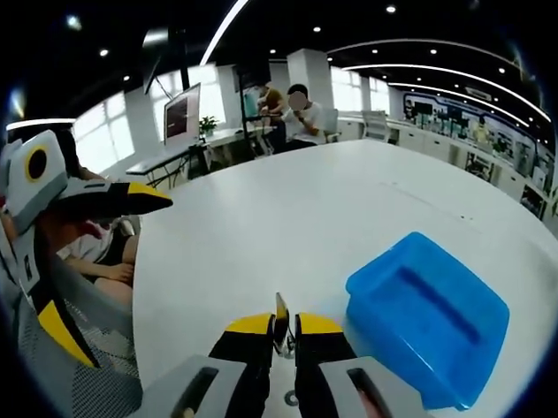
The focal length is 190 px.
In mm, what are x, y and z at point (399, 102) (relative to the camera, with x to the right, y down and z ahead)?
(3961, -3687, 4544)

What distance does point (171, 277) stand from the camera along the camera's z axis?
228mm

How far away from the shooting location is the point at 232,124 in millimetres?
3939

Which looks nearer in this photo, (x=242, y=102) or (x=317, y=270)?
(x=317, y=270)

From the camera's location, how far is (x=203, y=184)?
0.55 meters

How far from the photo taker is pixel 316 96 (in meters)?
3.09

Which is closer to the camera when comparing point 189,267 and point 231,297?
point 231,297

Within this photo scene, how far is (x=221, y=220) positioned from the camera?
351 millimetres

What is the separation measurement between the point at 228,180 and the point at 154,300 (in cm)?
40.8

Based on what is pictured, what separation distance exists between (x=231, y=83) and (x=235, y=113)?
77.1cm

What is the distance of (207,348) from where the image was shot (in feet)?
0.46

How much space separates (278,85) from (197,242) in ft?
14.84

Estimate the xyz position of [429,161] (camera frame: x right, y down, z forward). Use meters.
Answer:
(0.645, -0.222, 0.597)

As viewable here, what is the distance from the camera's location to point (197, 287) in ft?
0.69

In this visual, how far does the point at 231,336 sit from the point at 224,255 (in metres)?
0.20

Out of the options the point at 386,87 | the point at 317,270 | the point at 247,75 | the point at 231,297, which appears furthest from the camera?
the point at 386,87

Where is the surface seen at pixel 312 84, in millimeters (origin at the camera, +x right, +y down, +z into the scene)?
(612, -2370, 2924)

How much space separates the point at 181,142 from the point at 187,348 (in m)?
0.74

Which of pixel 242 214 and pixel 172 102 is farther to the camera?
pixel 172 102

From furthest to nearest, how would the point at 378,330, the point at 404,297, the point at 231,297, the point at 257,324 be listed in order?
1. the point at 231,297
2. the point at 404,297
3. the point at 378,330
4. the point at 257,324

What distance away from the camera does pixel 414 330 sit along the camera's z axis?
11.8cm

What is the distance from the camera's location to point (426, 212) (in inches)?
11.57

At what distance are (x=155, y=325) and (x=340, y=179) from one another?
0.48 meters
